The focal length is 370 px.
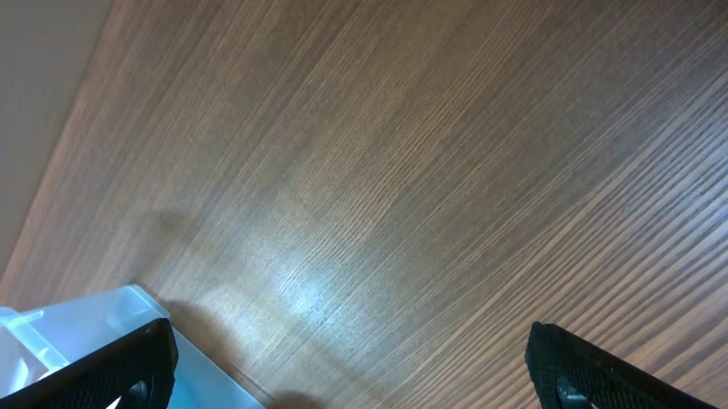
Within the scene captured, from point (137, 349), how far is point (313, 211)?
28.7 centimetres

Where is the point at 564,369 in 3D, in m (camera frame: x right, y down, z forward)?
(0.045, 0.037, 0.080)

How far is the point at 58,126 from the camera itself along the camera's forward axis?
0.457m

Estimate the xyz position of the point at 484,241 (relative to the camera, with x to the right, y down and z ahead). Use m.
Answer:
(0.107, 0.033, 0.319)

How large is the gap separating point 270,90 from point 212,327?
0.275 meters

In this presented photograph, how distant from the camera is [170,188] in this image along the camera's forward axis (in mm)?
416

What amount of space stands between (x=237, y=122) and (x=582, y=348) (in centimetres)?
36.7

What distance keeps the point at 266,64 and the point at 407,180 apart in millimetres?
179

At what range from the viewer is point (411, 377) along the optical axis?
1.169 feet

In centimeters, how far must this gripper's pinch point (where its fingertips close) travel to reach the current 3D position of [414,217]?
24.7

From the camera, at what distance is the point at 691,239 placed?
0.274 m

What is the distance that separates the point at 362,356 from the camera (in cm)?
36.9

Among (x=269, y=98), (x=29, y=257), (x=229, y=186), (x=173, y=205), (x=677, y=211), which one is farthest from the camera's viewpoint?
(x=29, y=257)

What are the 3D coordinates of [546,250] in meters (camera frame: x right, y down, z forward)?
(0.154, 0.039, 0.305)

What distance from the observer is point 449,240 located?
1.077ft

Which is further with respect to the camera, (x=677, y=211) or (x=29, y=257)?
(x=29, y=257)

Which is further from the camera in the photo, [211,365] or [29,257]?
[29,257]

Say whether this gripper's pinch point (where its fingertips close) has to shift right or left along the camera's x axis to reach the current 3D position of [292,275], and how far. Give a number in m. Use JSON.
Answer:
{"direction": "left", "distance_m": 0.070}

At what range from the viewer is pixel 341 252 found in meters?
0.362

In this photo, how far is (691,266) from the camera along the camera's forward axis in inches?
10.87

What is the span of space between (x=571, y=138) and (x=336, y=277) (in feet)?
0.791

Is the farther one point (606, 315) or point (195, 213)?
point (195, 213)

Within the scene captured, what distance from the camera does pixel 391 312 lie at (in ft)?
1.161

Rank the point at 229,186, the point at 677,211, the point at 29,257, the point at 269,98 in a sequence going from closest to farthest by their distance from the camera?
the point at 677,211 → the point at 269,98 → the point at 229,186 → the point at 29,257

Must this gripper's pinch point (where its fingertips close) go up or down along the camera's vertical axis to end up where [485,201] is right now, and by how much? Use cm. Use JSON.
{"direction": "up", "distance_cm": 3.6}

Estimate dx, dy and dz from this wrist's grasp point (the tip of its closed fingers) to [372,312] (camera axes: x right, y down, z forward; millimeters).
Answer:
(12, 73, 265)

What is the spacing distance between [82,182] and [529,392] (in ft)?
1.805
